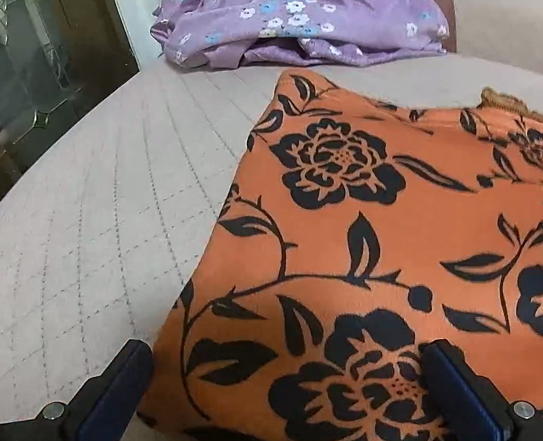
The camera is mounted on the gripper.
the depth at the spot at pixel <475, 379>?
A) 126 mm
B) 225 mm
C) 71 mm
C) 71 mm
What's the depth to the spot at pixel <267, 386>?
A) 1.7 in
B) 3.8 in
B) 3.8 in
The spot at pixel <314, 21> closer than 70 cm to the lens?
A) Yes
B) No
A) Yes
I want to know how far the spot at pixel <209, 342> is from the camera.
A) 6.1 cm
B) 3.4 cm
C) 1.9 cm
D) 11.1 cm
D) 11.1 cm
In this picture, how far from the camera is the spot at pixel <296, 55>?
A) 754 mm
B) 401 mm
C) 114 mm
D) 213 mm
B) 401 mm
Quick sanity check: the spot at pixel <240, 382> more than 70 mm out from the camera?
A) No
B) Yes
B) Yes
